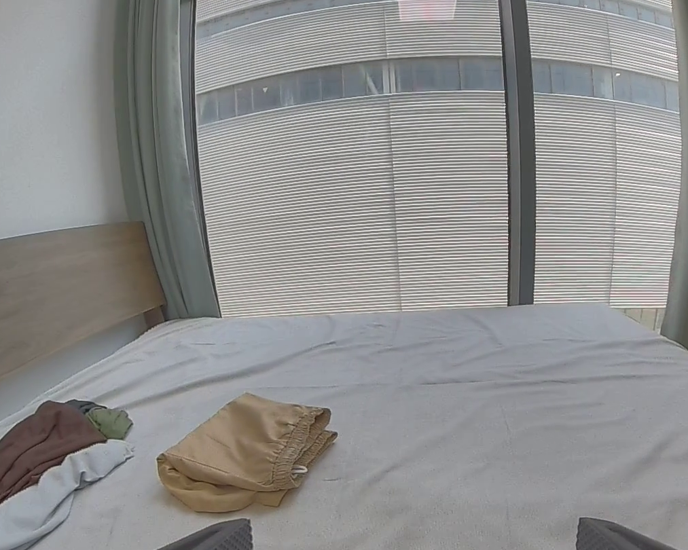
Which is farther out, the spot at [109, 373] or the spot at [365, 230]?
It would be the spot at [365, 230].
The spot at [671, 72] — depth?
The camera is 103.1 cm from the spot at [671, 72].
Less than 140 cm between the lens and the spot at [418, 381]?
yes
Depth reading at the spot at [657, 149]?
Its depth is about 110.9 cm.
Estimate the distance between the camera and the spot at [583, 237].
Its depth is about 125.5 cm.
